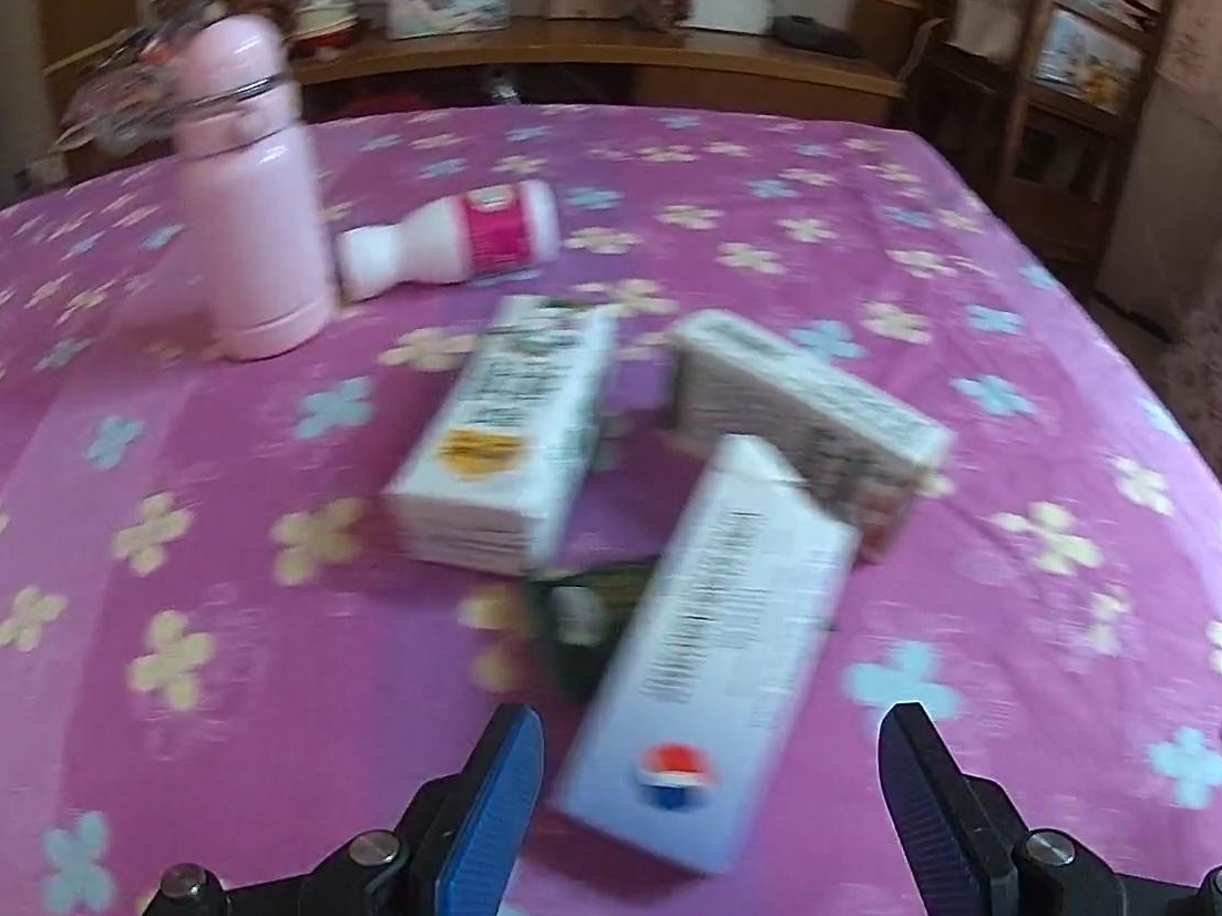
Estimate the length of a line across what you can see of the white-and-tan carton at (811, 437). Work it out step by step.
True size ≈ 10.0 cm
Endpoints: (673, 354), (915, 499)
Apparent size = sqrt((915 - 673)^2 + (499 - 354)^2) = 282 px
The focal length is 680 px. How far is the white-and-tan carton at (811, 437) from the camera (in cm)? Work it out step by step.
Distance from the camera = focal length * true size / apparent size = 680 * 10.0 / 282 = 24.1 cm
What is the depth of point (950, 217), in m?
0.496
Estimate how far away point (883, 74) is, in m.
1.171
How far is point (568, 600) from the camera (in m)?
0.204
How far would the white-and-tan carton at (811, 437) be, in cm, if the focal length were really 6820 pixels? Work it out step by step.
Distance from the camera = focal length * true size / apparent size = 6820 * 10.0 / 282 = 241.8 cm
